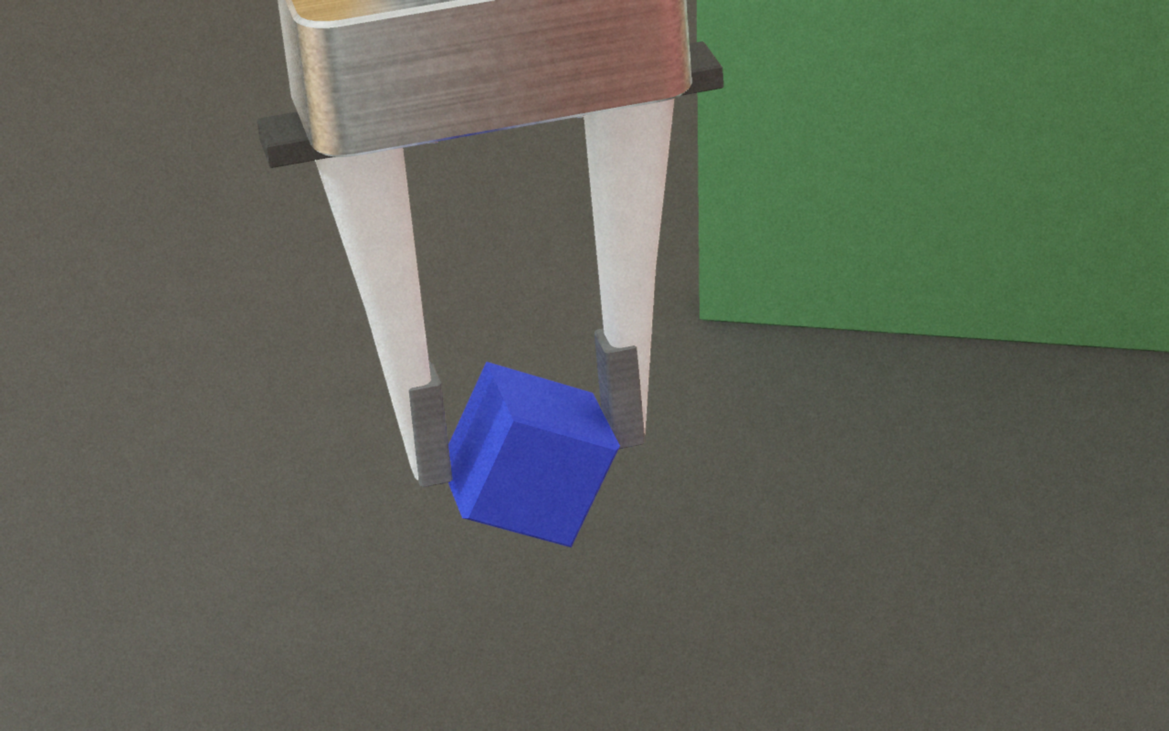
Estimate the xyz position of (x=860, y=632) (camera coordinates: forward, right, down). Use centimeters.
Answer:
(212.8, 19.1, 18.4)

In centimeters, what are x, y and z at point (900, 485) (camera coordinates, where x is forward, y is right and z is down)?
(226.6, 23.3, 8.8)

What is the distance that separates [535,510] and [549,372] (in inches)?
64.96

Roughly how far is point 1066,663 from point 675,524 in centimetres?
30.9

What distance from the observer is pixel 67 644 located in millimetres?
2142

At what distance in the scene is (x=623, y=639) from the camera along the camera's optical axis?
213.0 centimetres

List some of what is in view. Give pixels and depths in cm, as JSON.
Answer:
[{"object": "cube", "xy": [530, 455], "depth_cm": 74.2}]

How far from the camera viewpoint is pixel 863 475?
227.7 cm

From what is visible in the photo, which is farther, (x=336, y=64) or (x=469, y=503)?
(x=469, y=503)

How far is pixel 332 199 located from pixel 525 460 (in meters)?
0.082

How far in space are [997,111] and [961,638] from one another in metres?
0.420

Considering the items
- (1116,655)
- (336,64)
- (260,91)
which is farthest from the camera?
(260,91)

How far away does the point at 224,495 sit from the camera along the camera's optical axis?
227.9 centimetres

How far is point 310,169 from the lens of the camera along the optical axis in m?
2.664

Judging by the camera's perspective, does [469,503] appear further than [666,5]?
Yes

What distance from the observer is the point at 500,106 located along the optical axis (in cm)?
68.9

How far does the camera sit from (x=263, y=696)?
2090 mm

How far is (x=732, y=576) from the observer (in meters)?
2.184
